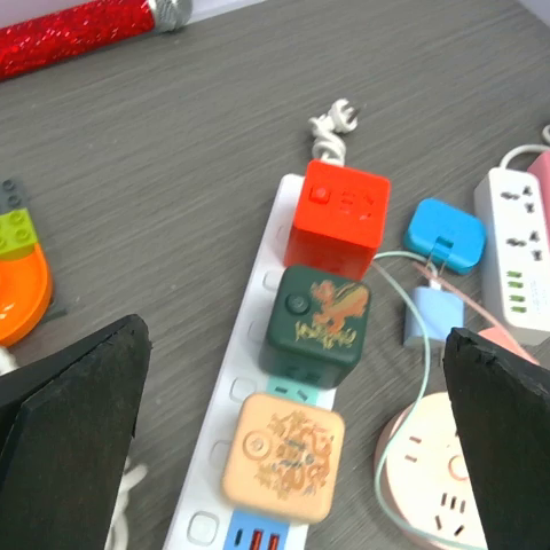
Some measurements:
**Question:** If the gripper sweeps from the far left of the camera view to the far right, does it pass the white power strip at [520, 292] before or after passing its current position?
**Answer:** after

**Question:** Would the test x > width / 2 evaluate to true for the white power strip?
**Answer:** yes

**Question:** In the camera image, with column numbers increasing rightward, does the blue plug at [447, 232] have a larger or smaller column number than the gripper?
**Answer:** larger

